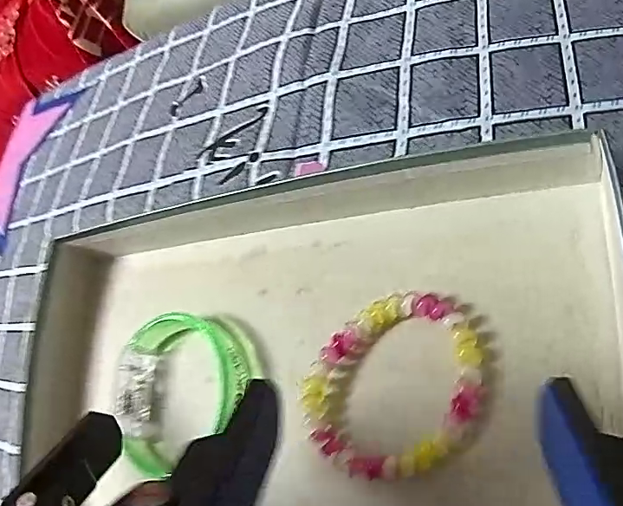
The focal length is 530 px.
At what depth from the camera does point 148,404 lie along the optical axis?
24.7cm

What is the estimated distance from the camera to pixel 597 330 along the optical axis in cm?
16.0

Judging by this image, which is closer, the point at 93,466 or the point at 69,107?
the point at 93,466

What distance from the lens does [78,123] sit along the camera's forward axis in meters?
0.41

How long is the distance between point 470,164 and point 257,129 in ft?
0.45

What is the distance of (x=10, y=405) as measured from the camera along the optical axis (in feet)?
1.06

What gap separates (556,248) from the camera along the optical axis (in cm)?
17.8

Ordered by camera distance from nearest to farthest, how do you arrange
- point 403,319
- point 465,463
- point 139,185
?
1. point 465,463
2. point 403,319
3. point 139,185

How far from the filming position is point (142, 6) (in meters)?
0.61

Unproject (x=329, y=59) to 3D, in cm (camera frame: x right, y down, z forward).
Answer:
(0.7, -10.4, 27.4)

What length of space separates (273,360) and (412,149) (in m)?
0.11

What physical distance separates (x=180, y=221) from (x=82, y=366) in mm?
111

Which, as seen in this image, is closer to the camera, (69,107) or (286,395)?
(286,395)

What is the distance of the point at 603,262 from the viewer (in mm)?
167

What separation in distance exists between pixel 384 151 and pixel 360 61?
60 mm

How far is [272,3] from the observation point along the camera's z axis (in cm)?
32.7

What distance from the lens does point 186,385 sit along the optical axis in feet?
0.79

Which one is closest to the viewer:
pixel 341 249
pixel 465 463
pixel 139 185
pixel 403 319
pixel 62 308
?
pixel 465 463

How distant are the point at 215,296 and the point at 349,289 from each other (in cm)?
7.1

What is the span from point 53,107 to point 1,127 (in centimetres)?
87.9

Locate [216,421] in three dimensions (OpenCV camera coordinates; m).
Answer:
(-0.043, 0.072, 0.222)

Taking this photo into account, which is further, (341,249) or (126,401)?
(126,401)

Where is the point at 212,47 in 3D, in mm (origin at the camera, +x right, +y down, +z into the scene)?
(-71, -139, 342)
